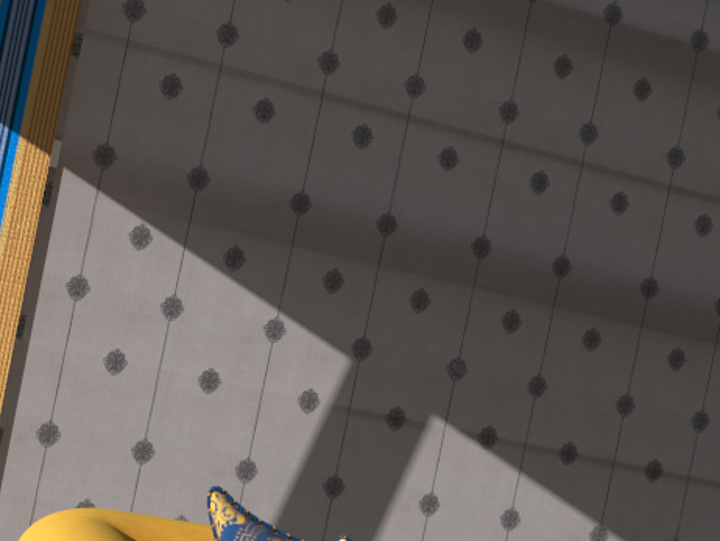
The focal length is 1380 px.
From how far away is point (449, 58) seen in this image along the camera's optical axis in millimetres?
4793

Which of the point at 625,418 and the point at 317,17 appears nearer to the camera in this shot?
the point at 317,17

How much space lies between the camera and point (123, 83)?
445 centimetres

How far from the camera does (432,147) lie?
188 inches

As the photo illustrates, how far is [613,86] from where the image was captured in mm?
4979

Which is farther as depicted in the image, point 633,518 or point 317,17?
point 633,518

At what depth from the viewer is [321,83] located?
15.3 ft

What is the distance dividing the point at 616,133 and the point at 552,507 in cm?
134

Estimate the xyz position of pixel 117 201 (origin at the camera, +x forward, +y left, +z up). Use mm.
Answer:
(4431, 775, 218)

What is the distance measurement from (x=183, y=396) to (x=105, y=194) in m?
0.70

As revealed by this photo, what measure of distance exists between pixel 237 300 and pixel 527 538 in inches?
52.6

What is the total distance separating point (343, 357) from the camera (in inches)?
183

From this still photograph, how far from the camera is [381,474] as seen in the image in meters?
4.67

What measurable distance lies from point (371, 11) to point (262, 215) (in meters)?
0.78

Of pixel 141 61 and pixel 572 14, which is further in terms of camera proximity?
pixel 572 14

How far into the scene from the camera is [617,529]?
4.93 meters

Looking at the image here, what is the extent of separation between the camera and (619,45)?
16.4 ft

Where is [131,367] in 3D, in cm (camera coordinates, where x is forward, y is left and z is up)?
(442, 74, -31)

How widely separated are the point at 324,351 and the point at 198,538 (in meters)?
1.51

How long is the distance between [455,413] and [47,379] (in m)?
1.39

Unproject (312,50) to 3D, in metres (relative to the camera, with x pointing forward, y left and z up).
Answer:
(4.64, 0.16, 0.72)
